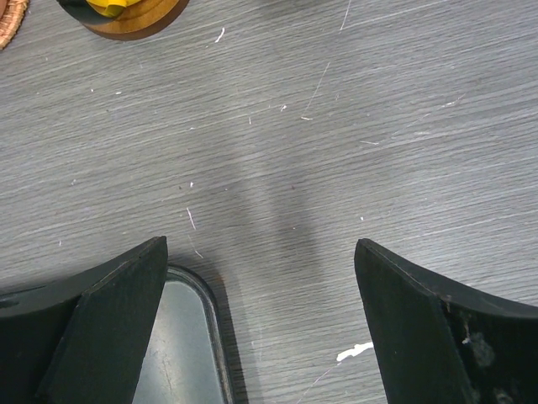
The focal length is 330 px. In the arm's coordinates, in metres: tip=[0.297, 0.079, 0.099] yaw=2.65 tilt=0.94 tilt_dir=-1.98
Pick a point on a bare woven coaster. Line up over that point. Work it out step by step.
Bare woven coaster: pixel (13, 21)
Going straight down, the gripper lands at: (275, 238)
Offset right in the image ≈ -0.202 m
Offset up in the image ≈ 0.165 m
Image right, in the arm's axes = (cos(yaw), sin(yaw)) = (cos(2.65), sin(2.65)) = (-0.882, 0.472)
Image up, in the arm's axes = (-sin(yaw), cos(yaw)) = (-0.472, -0.882)
Move = offset right × image right + offset up × image up = -0.202 × (-0.882, 0.472) + 0.165 × (-0.472, -0.882) = (0.100, -0.241) m
Target = tip + move = (0.297, 0.079) + (0.100, -0.241) = (0.397, -0.162) m
Length of the move = √(0.100² + (-0.241)²) = 0.261 m
Lined up already (within 0.02 m)? 0.261 ≥ 0.02, so no
